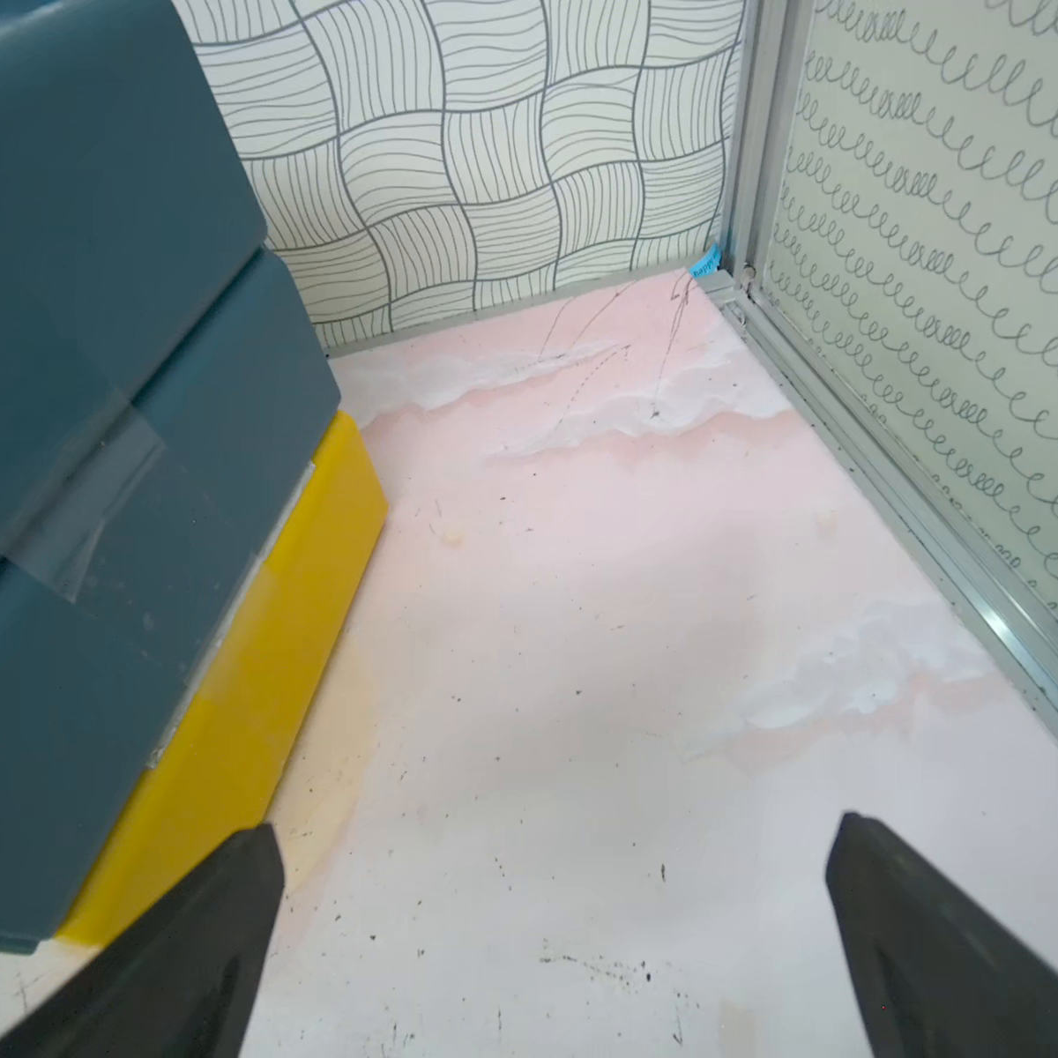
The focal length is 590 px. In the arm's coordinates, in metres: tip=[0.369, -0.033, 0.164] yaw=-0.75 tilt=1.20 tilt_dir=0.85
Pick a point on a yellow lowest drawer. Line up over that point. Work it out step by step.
Yellow lowest drawer: at (206, 791)
Spot straight below the gripper: (589, 982)
Offset right in the picture ~ -0.136 m
Offset up in the picture ~ 0.048 m
Picture right, in the arm's axes = (cos(yaw), sin(yaw)) = (cos(-0.75), sin(-0.75)) = (0.732, -0.682)
Picture up, in the arm's axes = (-sin(yaw), cos(yaw)) = (0.682, 0.732)
Move = offset right * picture right + offset up * picture up = -0.136 * (0.732, -0.682) + 0.048 * (0.682, 0.732) = (-0.067, 0.128) m
New position = tip + move = (0.369, -0.033) + (-0.067, 0.128) = (0.302, 0.095) m
Length of the move = sqrt((-0.067)**2 + 0.128**2) = 0.144 m
Lined up before moving (within 0.02 m)? 0.144 >= 0.02, so no
